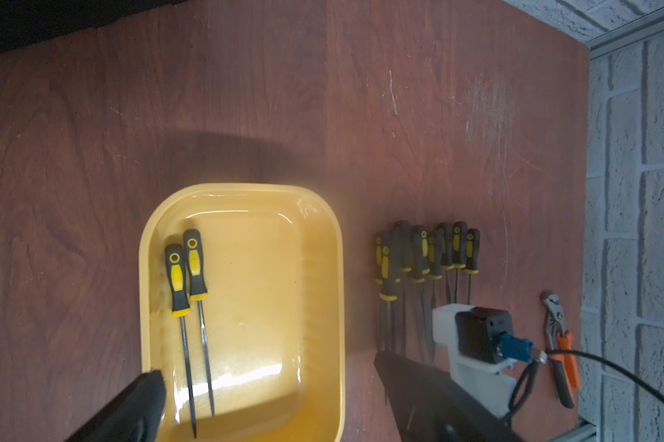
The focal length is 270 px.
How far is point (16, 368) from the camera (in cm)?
21.6
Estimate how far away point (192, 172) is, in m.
0.262
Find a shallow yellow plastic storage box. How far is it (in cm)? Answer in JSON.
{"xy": [270, 228], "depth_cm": 29.1}
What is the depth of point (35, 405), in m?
0.220
